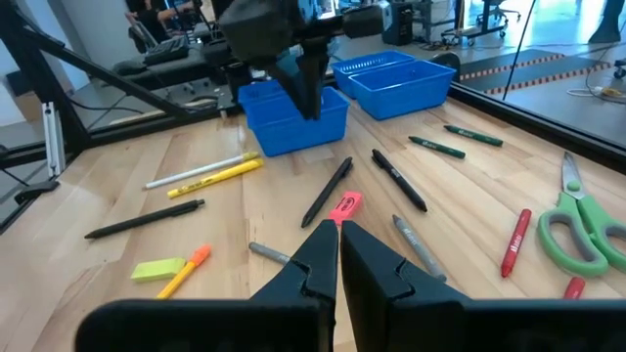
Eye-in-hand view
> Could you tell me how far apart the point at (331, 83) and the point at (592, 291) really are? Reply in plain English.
From the point at (331, 83) to the point at (592, 291) it is 610 mm.
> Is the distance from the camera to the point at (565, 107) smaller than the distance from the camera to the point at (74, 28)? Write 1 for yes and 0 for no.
1
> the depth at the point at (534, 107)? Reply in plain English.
The camera is separated from the point at (534, 107) by 2380 mm.
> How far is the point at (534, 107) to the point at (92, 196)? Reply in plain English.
The point at (534, 107) and the point at (92, 196) sit about 2836 mm from each other.
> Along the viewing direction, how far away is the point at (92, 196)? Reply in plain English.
From the lens, the point at (92, 196) is about 479 mm away.
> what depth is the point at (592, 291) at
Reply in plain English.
The point at (592, 291) sits 222 mm from the camera.
